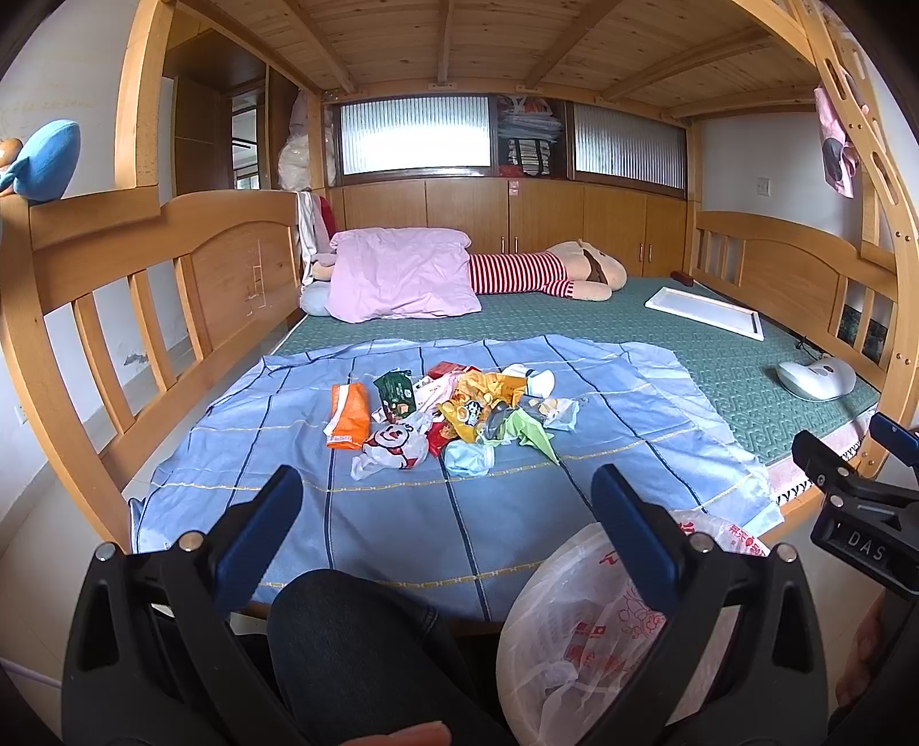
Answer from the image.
Suppose a sound pulse were emitted from the camera. Which would it hit later, the plush toy or the trash? Answer in JSON. Answer: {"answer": "the plush toy"}
Which of the orange packet near (350, 415) or the plush toy could be slid right, as the camera sees it, without getting any closer to the other? Answer in JSON. Answer: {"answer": "the plush toy"}
If detections are sorted by top-left-origin y in ascending order, which comes first, the trash or the plush toy? Answer in JSON. Answer: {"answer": "the plush toy"}
Seen from the camera, in which direction would pushing the plush toy sideways never bring it nearer to the orange packet near (350, 415): left or right? Answer in JSON. Answer: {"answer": "right"}
